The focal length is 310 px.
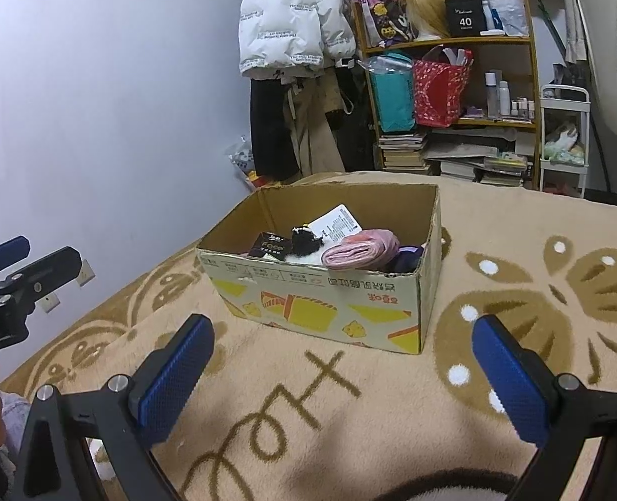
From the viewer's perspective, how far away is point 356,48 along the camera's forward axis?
40.36 inches

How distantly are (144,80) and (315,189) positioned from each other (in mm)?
1136

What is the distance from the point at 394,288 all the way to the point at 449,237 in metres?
0.229

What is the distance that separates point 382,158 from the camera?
1263 millimetres

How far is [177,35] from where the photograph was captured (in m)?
1.032

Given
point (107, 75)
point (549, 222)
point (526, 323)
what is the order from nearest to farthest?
point (526, 323) → point (549, 222) → point (107, 75)

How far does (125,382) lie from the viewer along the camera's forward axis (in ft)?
0.230

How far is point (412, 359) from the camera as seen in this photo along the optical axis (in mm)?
273

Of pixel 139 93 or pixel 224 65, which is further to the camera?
pixel 224 65

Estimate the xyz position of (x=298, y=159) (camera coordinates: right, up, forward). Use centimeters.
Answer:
(-4.9, 40.5, 133.4)

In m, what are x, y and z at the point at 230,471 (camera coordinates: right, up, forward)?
(-0.074, -0.194, 0.213)

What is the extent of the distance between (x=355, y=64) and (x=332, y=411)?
121.0 cm

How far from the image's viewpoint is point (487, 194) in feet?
1.624

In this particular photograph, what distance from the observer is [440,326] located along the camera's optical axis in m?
0.292

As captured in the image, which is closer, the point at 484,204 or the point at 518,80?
the point at 484,204

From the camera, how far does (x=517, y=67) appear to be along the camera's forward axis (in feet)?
2.907

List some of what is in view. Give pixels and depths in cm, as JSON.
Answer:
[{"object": "rolled pink cloth", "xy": [362, 252], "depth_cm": 21.8}, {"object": "open cardboard box", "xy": [325, 306], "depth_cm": 28.3}, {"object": "dark small box", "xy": [273, 247], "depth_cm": 37.9}, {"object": "black-and-white plush", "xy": [306, 243], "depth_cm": 31.3}, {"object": "beige patterned blanket", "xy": [544, 286], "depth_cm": 28.0}]

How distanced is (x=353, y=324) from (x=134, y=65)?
4.332 ft
